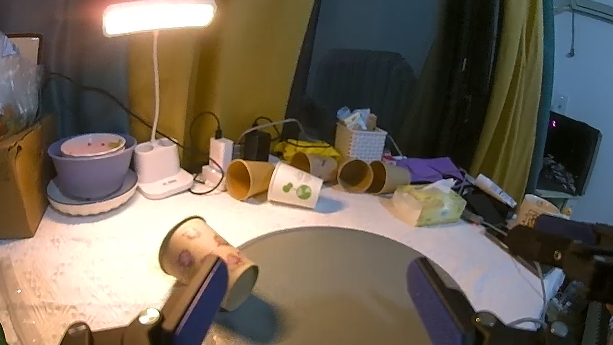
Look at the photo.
| the printed paper cup at (293, 185) breadth | 3.2 in |
| depth of the white plastic basket at (358, 144) | 24.8 in |
| Euclidean distance the brown paper cup at (389, 177) to the white plastic basket at (358, 144) | 4.8 in |
| distant one of the printed paper cup at (293, 185), the brown paper cup at (389, 177) | The brown paper cup |
